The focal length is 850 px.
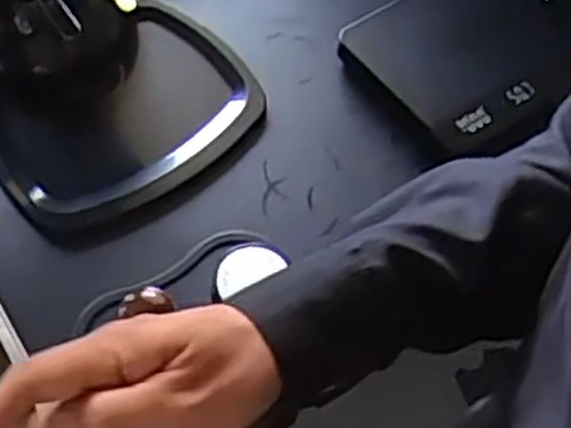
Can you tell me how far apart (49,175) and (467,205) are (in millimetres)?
444

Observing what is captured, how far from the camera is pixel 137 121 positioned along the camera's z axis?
807 millimetres

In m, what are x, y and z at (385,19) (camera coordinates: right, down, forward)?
(0.093, -0.184, 0.809)

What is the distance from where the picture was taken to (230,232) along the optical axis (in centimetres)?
69.5

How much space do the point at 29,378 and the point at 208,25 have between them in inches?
20.39

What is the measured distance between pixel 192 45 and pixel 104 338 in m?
0.475

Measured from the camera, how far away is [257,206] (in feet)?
2.393

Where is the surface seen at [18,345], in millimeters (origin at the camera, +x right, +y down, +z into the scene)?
(-199, 99, 621)

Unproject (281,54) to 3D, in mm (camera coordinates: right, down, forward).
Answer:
(-4, -153, 809)

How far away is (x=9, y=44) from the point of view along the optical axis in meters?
0.705

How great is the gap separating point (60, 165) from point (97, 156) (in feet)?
0.117

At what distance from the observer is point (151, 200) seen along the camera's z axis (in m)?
0.709

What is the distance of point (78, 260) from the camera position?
0.678 meters

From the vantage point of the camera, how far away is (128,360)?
1.204 feet

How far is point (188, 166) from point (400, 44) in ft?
0.792

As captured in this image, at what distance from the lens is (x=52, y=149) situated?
766mm

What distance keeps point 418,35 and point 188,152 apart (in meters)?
0.252

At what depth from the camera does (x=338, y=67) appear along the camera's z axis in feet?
2.637
